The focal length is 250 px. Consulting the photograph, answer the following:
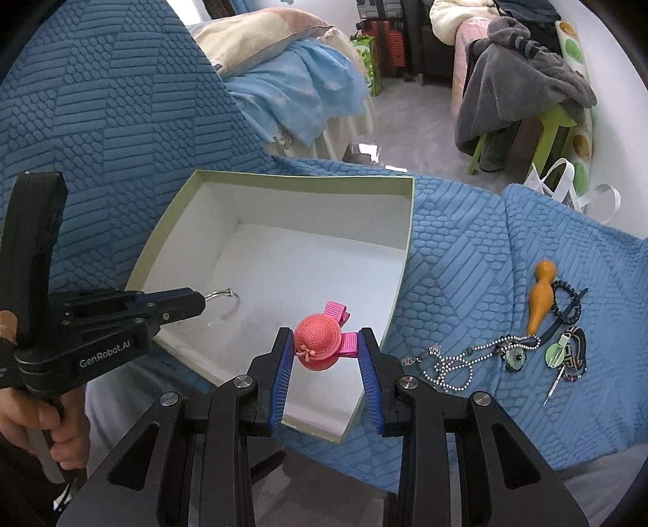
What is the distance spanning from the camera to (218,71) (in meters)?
0.253

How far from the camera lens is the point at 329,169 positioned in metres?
0.341

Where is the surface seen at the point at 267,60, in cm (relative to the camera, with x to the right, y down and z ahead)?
(-9.7, -38.2, 32.4)

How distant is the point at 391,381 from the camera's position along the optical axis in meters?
0.080

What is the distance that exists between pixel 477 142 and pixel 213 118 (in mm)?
824

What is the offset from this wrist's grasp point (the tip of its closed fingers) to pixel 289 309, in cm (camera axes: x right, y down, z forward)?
(-3.4, 0.5, 13.4)

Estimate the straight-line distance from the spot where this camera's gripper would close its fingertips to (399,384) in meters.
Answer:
0.059

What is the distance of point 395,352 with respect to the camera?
217 mm

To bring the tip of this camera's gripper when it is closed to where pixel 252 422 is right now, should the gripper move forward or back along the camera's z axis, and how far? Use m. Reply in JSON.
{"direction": "back", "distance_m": 0.065}

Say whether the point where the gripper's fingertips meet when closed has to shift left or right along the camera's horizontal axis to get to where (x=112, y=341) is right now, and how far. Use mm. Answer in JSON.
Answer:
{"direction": "left", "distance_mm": 100}

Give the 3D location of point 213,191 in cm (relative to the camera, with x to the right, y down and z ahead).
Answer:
(-13.0, -9.6, 27.2)

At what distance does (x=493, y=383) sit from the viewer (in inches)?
6.77

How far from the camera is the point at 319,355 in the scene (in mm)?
118

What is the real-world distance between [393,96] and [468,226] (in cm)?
124.6

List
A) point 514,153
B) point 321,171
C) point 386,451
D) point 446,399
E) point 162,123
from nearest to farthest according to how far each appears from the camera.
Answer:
point 446,399 → point 386,451 → point 162,123 → point 321,171 → point 514,153

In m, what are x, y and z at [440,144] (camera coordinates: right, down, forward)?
(0.497, -0.529, 0.856)

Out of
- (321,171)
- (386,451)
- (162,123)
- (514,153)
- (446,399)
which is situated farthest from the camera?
(514,153)

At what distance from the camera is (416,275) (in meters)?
0.244

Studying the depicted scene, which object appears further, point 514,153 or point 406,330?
point 514,153

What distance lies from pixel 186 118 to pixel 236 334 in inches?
10.36

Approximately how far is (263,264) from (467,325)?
0.238 m

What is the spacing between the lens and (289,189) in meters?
0.215

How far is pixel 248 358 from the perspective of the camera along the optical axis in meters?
0.250

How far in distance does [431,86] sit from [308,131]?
1231 mm

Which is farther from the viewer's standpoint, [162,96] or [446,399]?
[162,96]

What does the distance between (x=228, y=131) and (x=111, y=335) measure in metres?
0.295
